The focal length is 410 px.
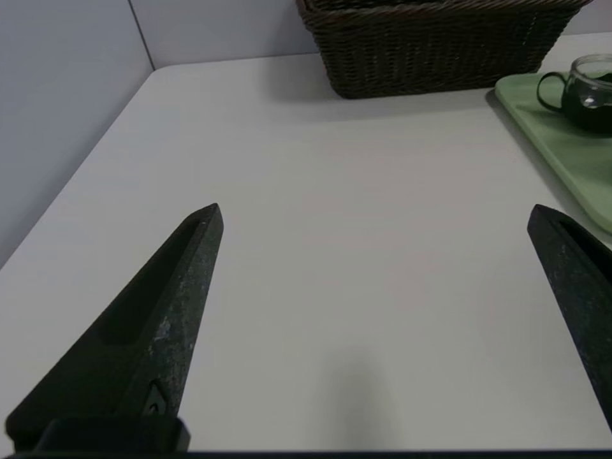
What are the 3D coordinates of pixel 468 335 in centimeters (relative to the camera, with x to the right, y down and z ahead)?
(9.5, 6.2, 23.2)

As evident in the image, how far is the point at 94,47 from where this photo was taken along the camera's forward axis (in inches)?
18.74

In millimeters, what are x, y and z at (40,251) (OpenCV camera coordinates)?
(-207, 17, 337)

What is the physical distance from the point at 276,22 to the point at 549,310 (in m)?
0.504

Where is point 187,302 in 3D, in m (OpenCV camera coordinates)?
(-0.026, 0.016, 0.093)

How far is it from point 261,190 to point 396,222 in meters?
0.121

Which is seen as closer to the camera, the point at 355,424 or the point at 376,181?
the point at 355,424

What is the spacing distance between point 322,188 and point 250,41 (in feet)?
1.119

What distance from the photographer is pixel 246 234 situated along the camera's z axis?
1.048 ft

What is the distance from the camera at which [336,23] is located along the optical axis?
1.237 ft

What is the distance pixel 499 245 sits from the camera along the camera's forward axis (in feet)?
0.913

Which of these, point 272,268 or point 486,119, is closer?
point 272,268

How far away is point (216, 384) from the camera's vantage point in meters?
0.233

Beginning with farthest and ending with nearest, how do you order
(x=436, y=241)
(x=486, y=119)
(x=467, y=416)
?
1. (x=486, y=119)
2. (x=436, y=241)
3. (x=467, y=416)

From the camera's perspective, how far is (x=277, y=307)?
0.266 meters

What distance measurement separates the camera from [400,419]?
0.204 meters

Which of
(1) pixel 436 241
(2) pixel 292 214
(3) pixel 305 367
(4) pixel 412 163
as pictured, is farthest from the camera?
(4) pixel 412 163

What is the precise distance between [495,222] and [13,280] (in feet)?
1.173

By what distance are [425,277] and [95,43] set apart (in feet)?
1.478

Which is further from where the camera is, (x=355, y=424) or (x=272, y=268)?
(x=272, y=268)

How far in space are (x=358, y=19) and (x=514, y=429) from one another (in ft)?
1.131

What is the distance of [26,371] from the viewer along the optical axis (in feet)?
0.844

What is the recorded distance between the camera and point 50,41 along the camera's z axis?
0.407 meters
